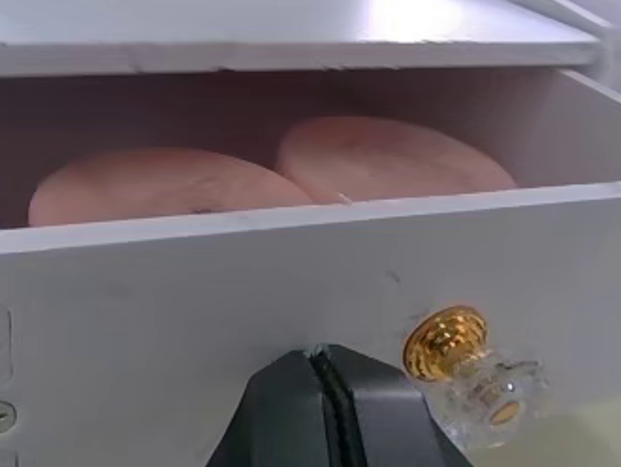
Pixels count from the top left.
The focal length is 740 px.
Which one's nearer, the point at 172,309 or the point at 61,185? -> The point at 172,309.
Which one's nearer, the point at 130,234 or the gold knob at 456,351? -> The point at 130,234.
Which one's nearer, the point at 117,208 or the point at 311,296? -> The point at 311,296.
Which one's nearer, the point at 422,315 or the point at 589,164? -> The point at 422,315.
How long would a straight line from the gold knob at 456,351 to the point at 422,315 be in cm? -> Approx. 1.1 centimetres.
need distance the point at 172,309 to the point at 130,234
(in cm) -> Approx. 1.1 centimetres.
